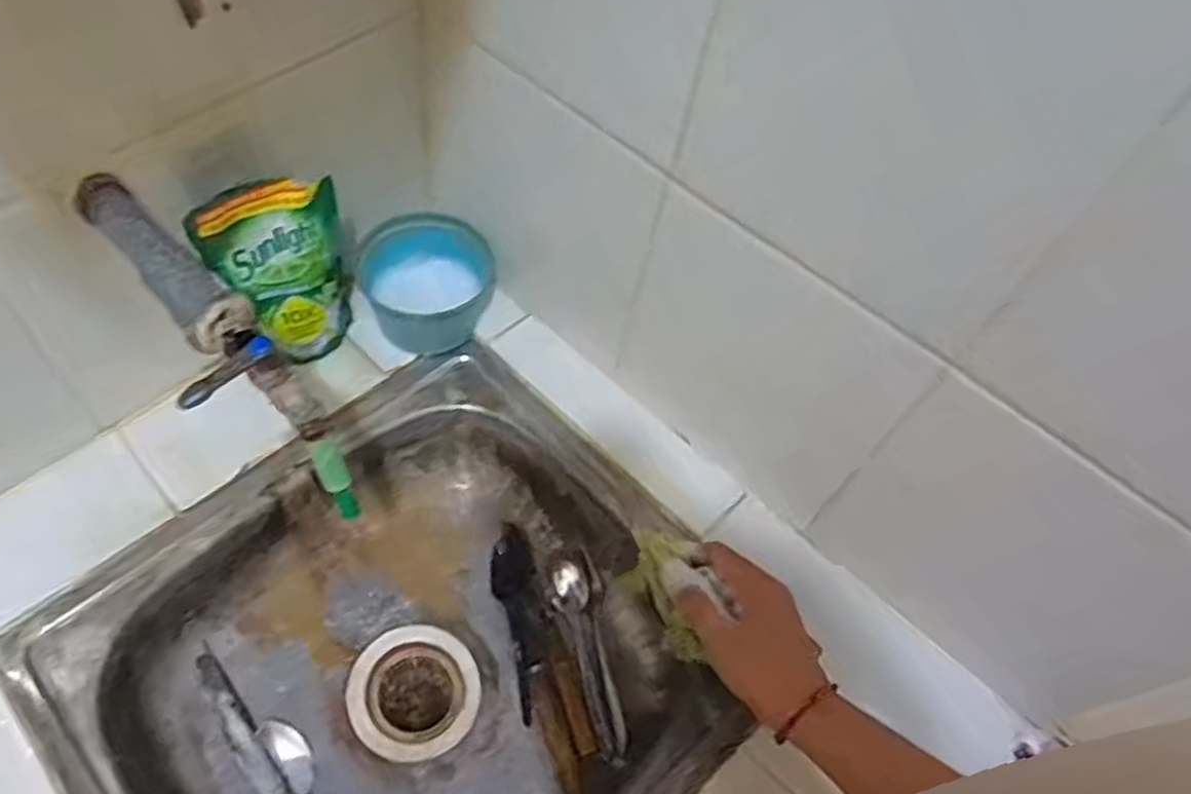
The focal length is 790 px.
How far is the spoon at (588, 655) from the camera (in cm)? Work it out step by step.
Edges: (563, 551), (622, 761)
Real size parallel to the image plane ~ 17.8 cm
Apparent size = sqrt((622 - 563)**2 + (761 - 551)**2) = 218 px
Depth = focal length * real size / apparent size = 790 * 17.8 / 218 = 64.5 cm
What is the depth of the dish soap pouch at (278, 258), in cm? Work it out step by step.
Edges: (291, 179), (291, 359)
Real size parallel to the image plane ~ 13.9 cm
Apparent size = 359 - 179 = 180 px
Depth = focal length * real size / apparent size = 790 * 13.9 / 180 = 61.0 cm
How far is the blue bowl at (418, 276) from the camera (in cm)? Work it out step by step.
Edges: (426, 213), (426, 358)
Real size parallel to the image plane ~ 12.7 cm
Apparent size = 358 - 213 = 145 px
Depth = focal length * real size / apparent size = 790 * 12.7 / 145 = 69.2 cm
